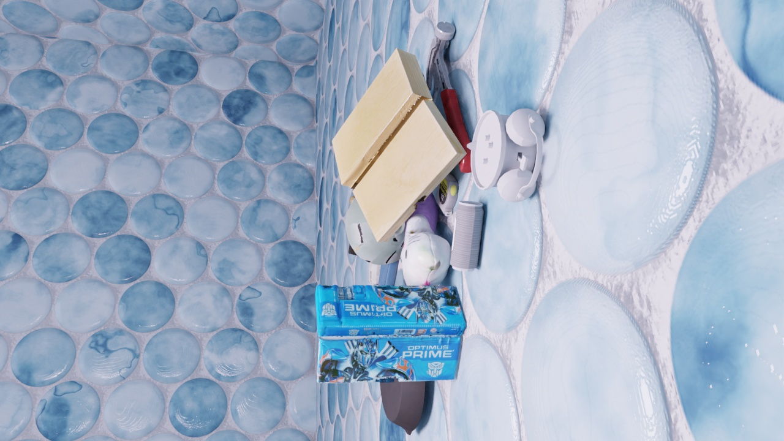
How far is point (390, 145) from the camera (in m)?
0.98
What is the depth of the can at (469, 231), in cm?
88.4
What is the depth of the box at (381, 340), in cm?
92.5
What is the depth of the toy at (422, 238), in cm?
104.8
